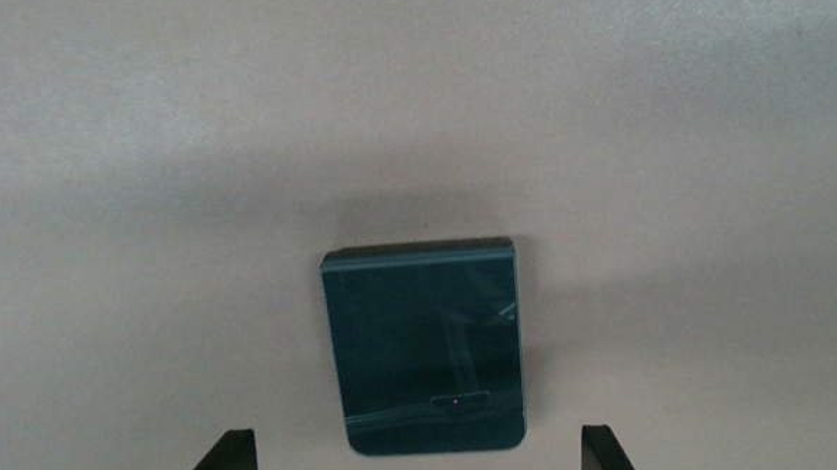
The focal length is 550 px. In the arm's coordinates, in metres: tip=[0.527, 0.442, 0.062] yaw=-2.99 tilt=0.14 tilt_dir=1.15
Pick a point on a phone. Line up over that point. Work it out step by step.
Phone: at (424, 349)
Where the gripper would land: (435, 368)
Offset right in the image ~ -0.003 m
Offset up in the image ~ 0.009 m
Image right, in the arm's axes = (cos(yaw), sin(yaw)) = (cos(-2.99), sin(-2.99)) = (-0.989, -0.151)
Image up, in the arm's axes = (-sin(yaw), cos(yaw)) = (0.151, -0.989)
Move = offset right * image right + offset up * image up = -0.003 * (-0.989, -0.151) + 0.009 * (0.151, -0.989) = (0.004, -0.008) m
Goal = tip + move = (0.527, 0.442) + (0.004, -0.008) = (0.531, 0.434) m
Distance to move = sqrt(0.004**2 + (-0.008)**2) = 0.009 m
Lined up already (within 0.02 m)? 0.009 < 0.02, so yes
